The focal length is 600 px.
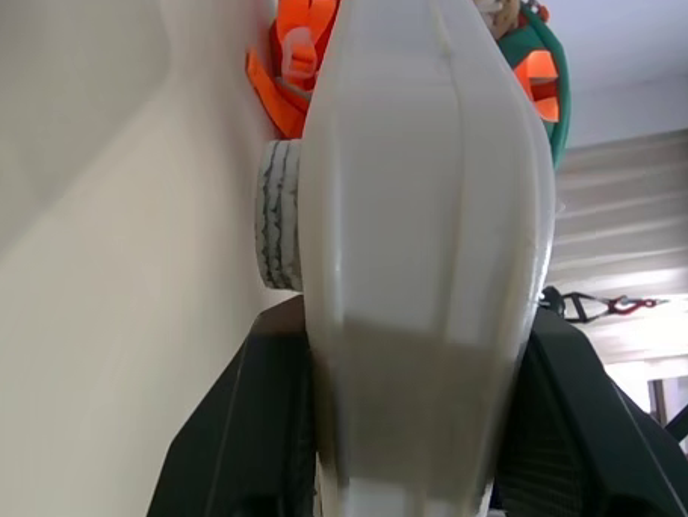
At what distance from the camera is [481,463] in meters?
0.077

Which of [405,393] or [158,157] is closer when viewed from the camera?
[405,393]

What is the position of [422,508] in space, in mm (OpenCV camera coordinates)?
(11, 36, 84)

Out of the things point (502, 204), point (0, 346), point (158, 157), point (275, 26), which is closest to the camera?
point (502, 204)

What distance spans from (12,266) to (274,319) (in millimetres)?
87

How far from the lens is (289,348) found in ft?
0.233

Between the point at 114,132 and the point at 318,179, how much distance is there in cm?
13.4

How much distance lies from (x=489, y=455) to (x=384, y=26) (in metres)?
0.060

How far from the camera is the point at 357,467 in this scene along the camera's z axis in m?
0.079

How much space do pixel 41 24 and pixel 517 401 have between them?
148mm

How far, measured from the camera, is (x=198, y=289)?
0.215 metres

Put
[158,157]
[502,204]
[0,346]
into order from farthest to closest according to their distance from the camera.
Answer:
[158,157] > [0,346] > [502,204]

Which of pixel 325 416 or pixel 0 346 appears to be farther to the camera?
pixel 0 346

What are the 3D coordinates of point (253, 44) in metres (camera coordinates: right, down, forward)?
(-0.046, -0.108, 0.306)

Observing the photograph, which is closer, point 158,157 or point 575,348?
point 575,348

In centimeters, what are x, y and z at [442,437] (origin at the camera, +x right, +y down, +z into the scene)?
(1.2, 2.3, 7.5)

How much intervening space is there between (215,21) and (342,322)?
22.7cm

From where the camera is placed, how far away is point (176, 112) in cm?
21.5

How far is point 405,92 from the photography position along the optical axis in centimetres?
6.8

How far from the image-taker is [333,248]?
65 mm

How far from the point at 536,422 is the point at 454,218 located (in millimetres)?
25

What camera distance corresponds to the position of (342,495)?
0.083 metres

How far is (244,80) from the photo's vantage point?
0.286 metres
